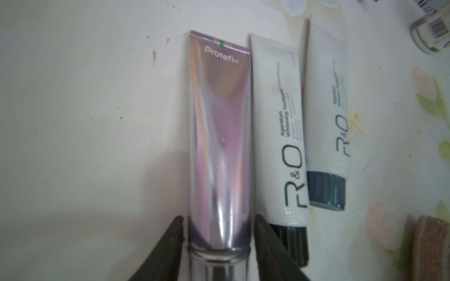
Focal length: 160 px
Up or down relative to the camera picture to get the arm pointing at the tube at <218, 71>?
up
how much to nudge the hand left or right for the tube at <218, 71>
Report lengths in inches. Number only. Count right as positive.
-0.1
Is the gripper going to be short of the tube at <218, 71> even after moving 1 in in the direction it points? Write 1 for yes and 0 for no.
1
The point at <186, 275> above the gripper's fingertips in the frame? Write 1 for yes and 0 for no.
0
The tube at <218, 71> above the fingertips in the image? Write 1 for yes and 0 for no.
1
